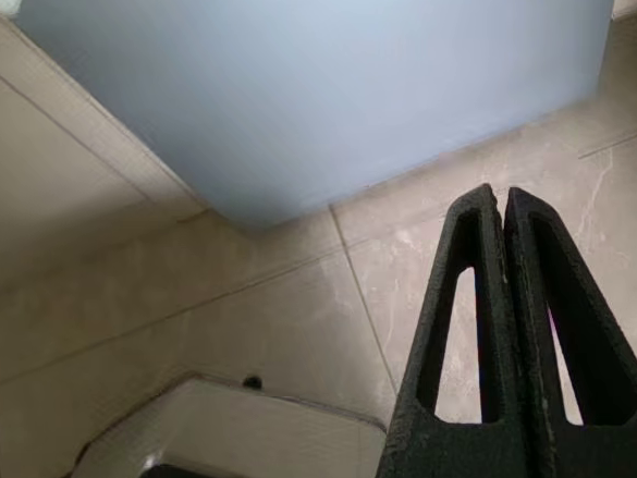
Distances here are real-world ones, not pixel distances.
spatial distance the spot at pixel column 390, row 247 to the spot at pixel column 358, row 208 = 8.9 centimeters
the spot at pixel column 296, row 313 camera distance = 115.6 centimeters
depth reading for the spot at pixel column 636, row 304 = 102.5 centimeters
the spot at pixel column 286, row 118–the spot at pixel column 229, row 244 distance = 37.5 centimeters
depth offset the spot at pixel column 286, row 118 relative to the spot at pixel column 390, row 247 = -24.4 centimeters
